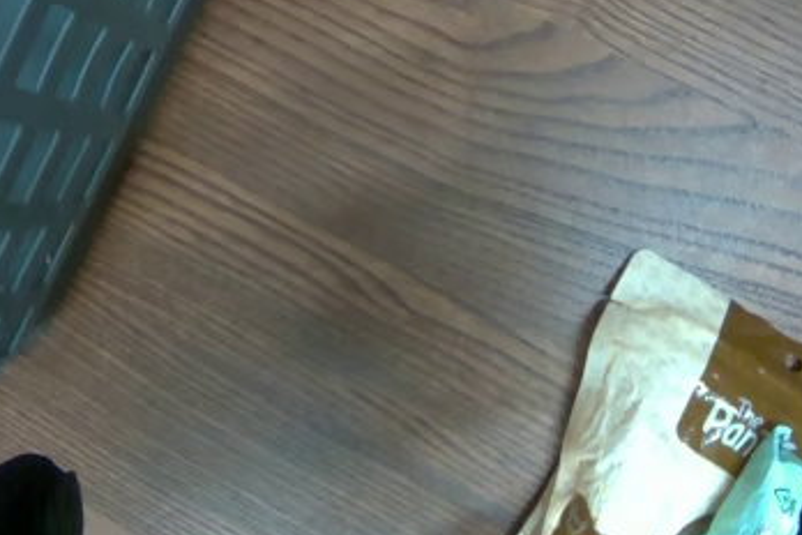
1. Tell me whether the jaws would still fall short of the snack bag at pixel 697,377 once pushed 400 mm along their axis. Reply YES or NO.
NO.
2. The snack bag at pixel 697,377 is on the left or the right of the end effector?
Right.
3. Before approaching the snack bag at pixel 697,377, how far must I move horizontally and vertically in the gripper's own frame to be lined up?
Right 104 mm / down 103 mm.
